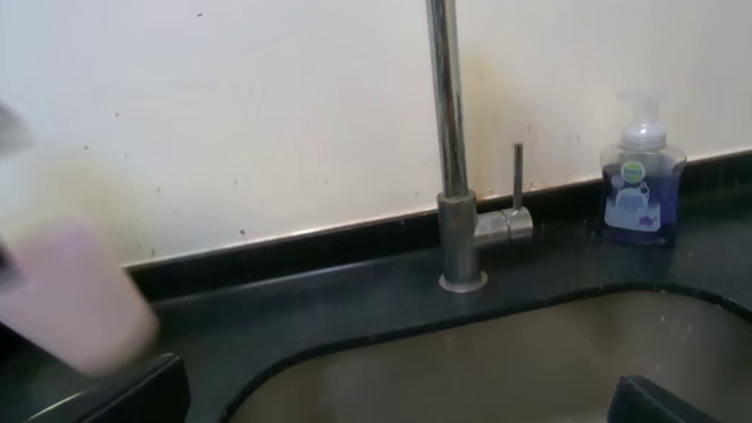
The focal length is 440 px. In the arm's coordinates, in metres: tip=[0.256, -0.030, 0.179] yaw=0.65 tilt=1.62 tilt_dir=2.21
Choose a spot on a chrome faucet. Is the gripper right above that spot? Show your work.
Chrome faucet: at (470, 230)
Spot straight below the gripper: below the picture
Error right in the picture ≈ 0.043 m
Error up in the picture ≈ 0.306 m
Picture right, in the arm's axes = (cos(yaw), sin(yaw)) = (cos(0.65), sin(0.65)) = (0.796, 0.605)
Picture up, in the arm's axes = (-sin(yaw), cos(yaw)) = (-0.605, 0.796)
Move = error right × picture right + error up × picture up = 0.043 × (0.796, 0.605) + 0.306 × (-0.605, 0.796) = (-0.151, 0.270) m
Target = tip + move = (0.256, -0.030) + (-0.151, 0.270) = (0.105, 0.240) m
Distance to move = √((-0.151)² + 0.270²) = 0.309 m
Lined up (within 0.02 m)? 0.309 ≥ 0.02, so no
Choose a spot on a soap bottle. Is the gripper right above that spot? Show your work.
Soap bottle: at (644, 162)
Spot straight below the gripper: below the picture
Error right in the picture ≈ 0.234 m
Error up in the picture ≈ 0.371 m
Picture right, in the arm's axes = (cos(yaw), sin(yaw)) = (cos(0.65), sin(0.65)) = (0.796, 0.605)
Picture up, in the arm's axes = (-sin(yaw), cos(yaw)) = (-0.605, 0.796)
Move = error right × picture right + error up × picture up = 0.234 × (0.796, 0.605) + 0.371 × (-0.605, 0.796) = (-0.038, 0.437) m
Target = tip + move = (0.256, -0.030) + (-0.038, 0.437) = (0.218, 0.407) m
Distance to move = √((-0.038)² + 0.437²) = 0.439 m
Lined up (within 0.02 m)? 0.439 ≥ 0.02, so no
